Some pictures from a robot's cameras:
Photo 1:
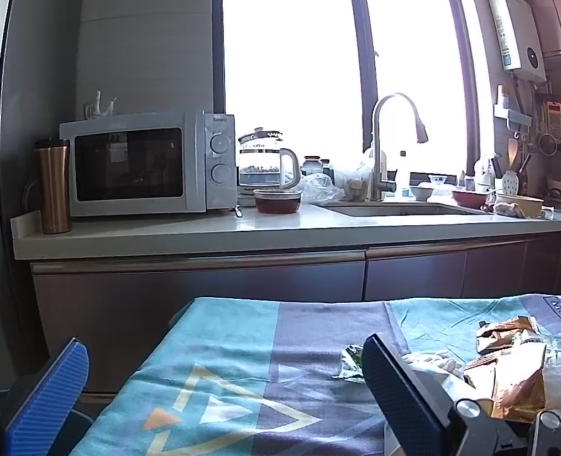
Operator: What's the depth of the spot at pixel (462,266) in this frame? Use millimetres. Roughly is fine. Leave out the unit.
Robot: 842
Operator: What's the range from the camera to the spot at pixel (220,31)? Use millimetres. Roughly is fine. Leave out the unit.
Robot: 1204
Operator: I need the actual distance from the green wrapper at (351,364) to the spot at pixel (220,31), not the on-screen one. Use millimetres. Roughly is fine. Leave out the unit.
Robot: 1320
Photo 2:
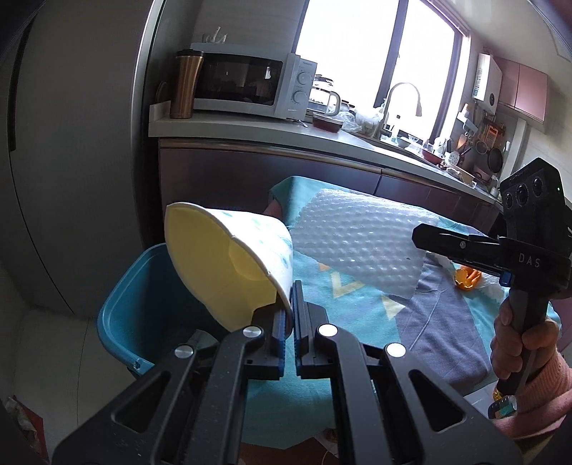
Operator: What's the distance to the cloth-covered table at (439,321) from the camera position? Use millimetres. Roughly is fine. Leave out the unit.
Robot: 220
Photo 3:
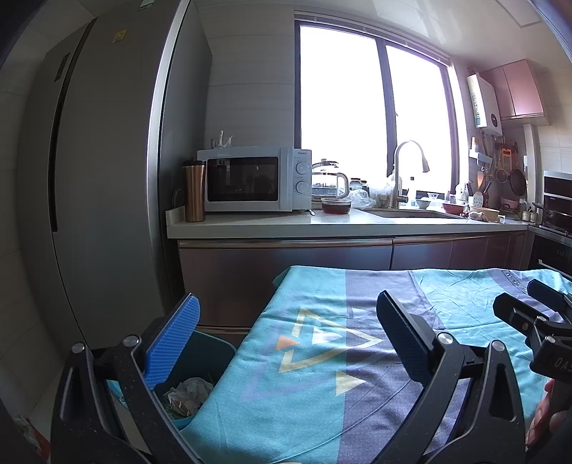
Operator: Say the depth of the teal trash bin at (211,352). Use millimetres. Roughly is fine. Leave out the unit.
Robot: 327
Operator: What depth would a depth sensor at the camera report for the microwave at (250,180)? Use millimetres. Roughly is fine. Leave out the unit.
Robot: 797
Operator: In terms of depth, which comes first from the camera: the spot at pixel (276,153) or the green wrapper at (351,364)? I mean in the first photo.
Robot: green wrapper at (351,364)
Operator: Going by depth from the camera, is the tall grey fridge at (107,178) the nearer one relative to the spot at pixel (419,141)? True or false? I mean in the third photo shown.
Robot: True
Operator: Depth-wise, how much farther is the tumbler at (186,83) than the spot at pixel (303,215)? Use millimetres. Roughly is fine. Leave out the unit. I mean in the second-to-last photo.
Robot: 257
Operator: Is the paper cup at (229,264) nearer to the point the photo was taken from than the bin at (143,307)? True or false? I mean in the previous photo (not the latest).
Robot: True
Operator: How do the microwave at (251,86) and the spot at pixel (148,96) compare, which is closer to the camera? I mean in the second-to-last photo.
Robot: spot at pixel (148,96)
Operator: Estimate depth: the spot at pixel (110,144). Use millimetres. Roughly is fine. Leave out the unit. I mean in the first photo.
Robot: 738
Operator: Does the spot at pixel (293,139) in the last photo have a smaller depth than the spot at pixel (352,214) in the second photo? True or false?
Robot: False
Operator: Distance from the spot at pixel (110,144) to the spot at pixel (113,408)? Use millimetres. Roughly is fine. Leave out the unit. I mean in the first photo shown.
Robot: 672
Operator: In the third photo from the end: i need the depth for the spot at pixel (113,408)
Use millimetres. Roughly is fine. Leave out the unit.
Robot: 244
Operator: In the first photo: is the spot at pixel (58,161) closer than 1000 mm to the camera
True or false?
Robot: True
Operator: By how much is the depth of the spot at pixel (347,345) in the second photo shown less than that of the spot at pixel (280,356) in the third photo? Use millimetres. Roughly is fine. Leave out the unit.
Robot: 167
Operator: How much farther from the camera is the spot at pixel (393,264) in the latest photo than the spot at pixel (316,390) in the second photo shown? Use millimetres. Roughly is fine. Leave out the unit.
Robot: 581
